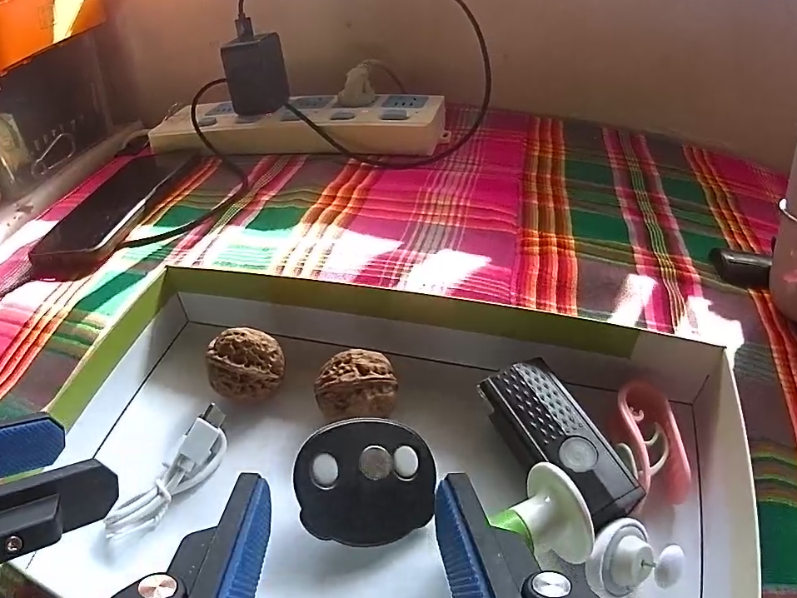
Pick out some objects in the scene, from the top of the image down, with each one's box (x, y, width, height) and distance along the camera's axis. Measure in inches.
1. black power adapter: [220, 17, 70, 100], 14.5 in
2. white power strip: [149, 93, 297, 64], 13.5 in
3. black smartphone: [28, 152, 170, 130], 11.8 in
4. walnut: [206, 327, 80, 75], 7.5 in
5. walnut: [314, 349, 84, 72], 7.0 in
6. black textured case: [478, 358, 167, 172], 6.3 in
7. white charging cable: [104, 404, 123, 133], 7.1 in
8. black oval device: [293, 418, 143, 129], 5.8 in
9. white plastic suction cup: [513, 462, 81, 102], 5.3 in

